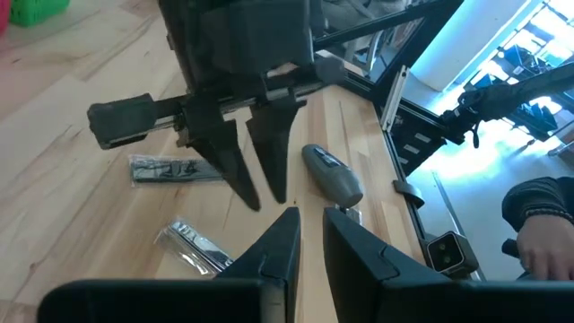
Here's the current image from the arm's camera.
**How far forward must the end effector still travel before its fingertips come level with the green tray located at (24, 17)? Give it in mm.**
Around 287 millimetres to go.

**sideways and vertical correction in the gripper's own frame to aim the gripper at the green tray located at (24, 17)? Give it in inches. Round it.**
Move the gripper 13 inches to the left and 4 inches up.

